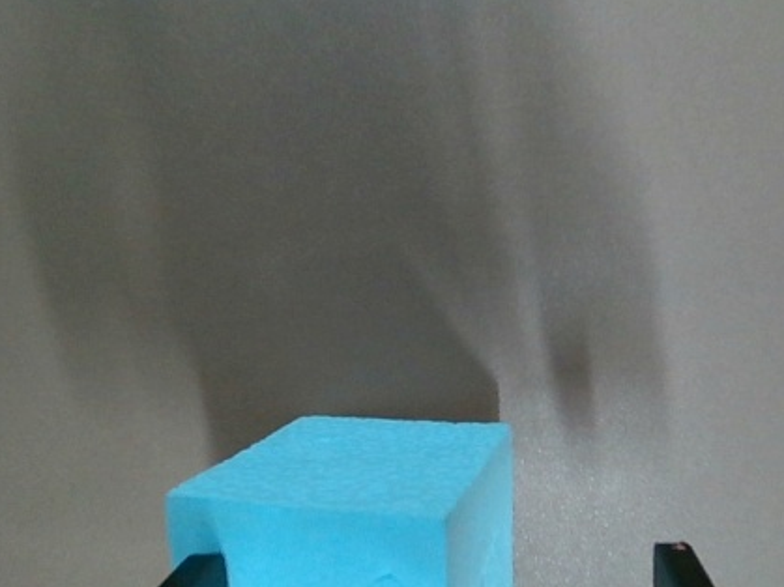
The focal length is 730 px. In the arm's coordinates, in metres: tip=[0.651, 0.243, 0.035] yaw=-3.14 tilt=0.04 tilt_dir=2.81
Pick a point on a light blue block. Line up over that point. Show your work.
Light blue block: pixel (360, 531)
Where the gripper would land: (443, 554)
Offset right in the picture ≈ -0.015 m
Offset up in the picture ≈ 0.018 m
Picture right, in the arm's axes = (cos(yaw), sin(yaw)) = (cos(-3.14), sin(-3.14)) = (-1.000, -0.002)
Picture up, in the arm's axes = (-sin(yaw), cos(yaw)) = (0.002, -1.000)
Move = offset right · picture right + offset up · picture up = -0.015 · (-1.000, -0.002) + 0.018 · (0.002, -1.000) = (0.015, -0.018) m
Target = tip + move = (0.651, 0.243) + (0.015, -0.018) = (0.666, 0.225) m
Length of the move = √(0.015² + (-0.018)²) = 0.023 m
Lined up before moving (within 0.02 m)? 0.023 ≥ 0.02, so no
